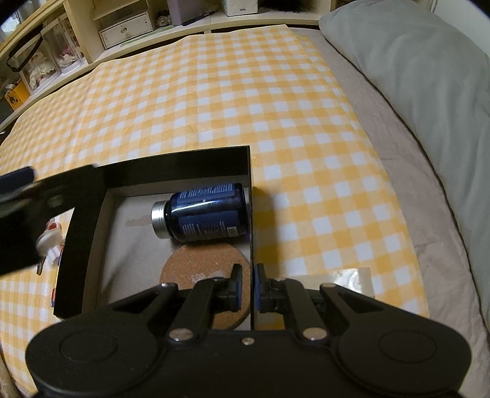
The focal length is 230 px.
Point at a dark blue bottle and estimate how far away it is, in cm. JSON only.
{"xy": [208, 213], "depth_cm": 20.0}
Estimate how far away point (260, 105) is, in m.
0.321
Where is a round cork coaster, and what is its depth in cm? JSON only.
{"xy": [195, 263], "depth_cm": 22.0}
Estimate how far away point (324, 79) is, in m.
0.345
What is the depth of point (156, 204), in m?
0.214
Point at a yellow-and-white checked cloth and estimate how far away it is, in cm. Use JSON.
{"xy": [214, 92], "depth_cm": 34.1}
